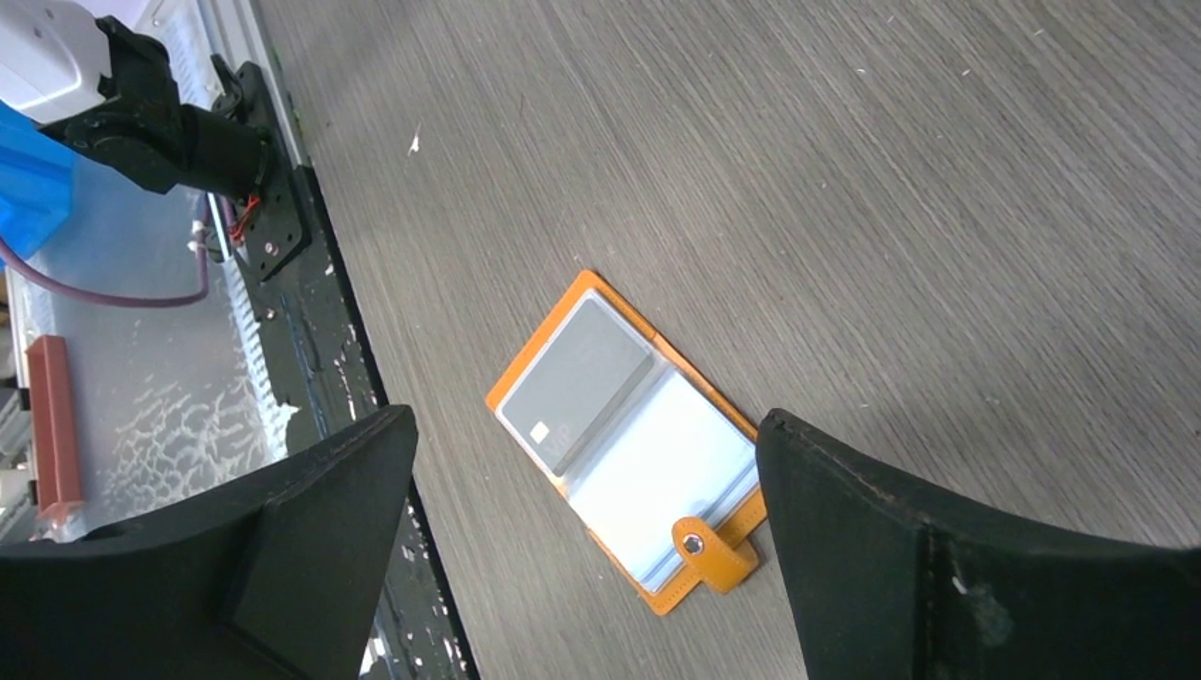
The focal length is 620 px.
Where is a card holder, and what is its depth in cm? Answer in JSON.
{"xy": [615, 414], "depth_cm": 31.9}
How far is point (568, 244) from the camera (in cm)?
35.6
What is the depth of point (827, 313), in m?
0.278
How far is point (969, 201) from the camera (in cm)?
25.3
